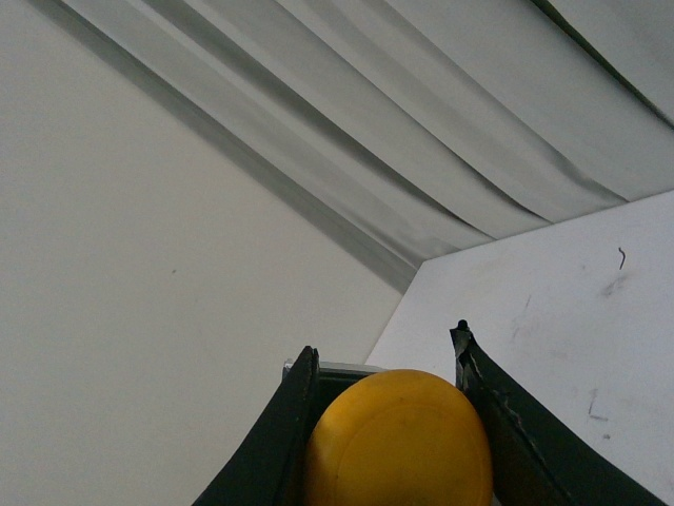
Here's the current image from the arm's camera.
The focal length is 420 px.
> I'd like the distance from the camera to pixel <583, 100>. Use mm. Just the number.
407
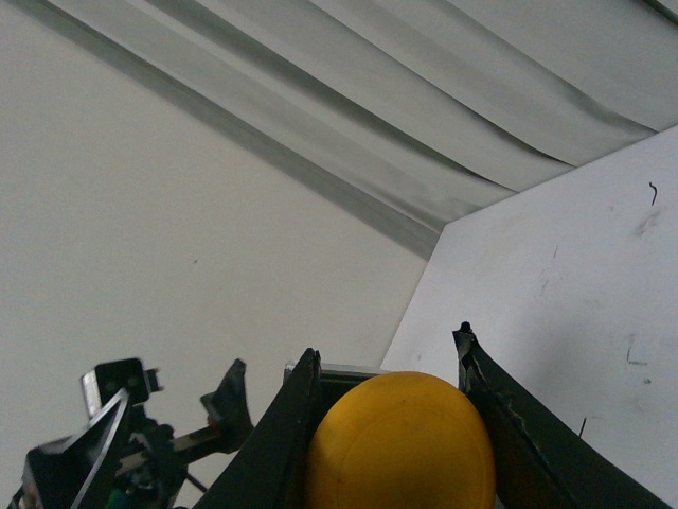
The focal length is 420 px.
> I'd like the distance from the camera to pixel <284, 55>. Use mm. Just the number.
587
